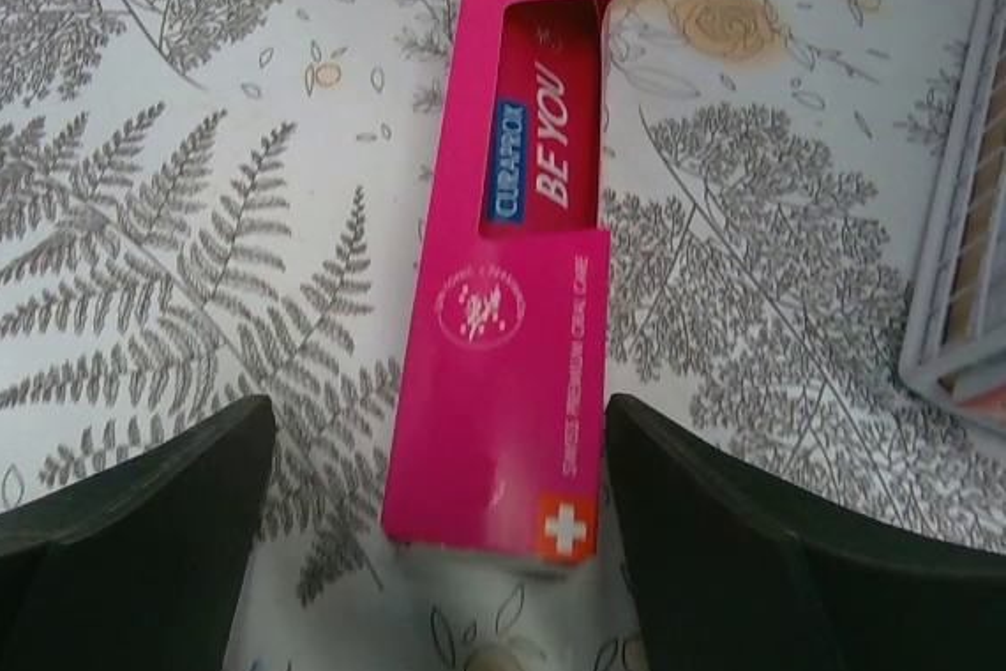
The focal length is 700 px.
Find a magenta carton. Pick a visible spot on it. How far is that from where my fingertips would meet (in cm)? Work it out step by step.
Where the fingertips would meet: at (435, 413), depth ≈ 14.9 cm
Magenta carton: at (498, 429), depth ≈ 11.6 cm
Forward = object depth − fingertip depth = 11.6 − 14.9 = -3.3 cm
Right of the fingertips ≈ 1.1 cm
Down from the fingertips ≈ -0.1 cm
Distance = √(forward² + right² + down²) = √((-3.3)² + 1.1² + (-0.1)²) = 3.5 cm
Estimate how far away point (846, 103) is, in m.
0.186
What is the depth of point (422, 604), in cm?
13.9
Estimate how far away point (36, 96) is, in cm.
19.1
